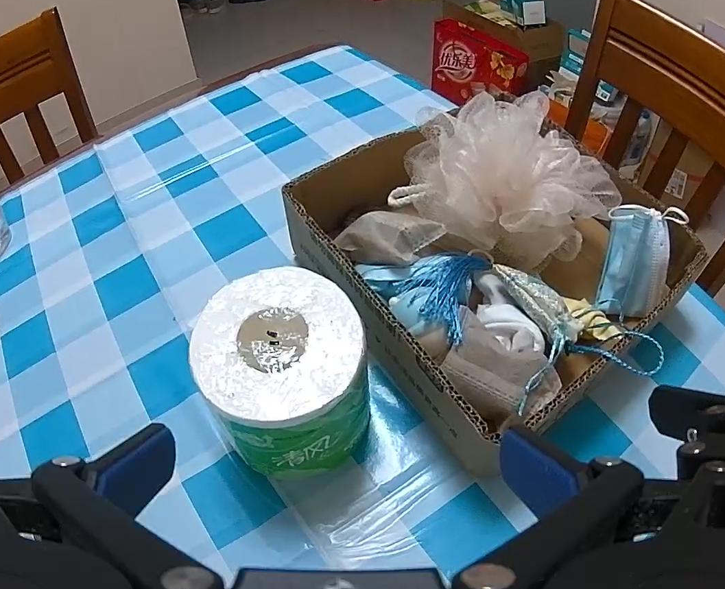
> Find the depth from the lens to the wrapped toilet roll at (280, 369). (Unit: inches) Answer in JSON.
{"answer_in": 10.4}
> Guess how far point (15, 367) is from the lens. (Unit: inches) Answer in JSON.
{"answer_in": 15.0}
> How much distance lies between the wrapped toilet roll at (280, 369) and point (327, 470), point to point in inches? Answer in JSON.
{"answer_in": 4.0}
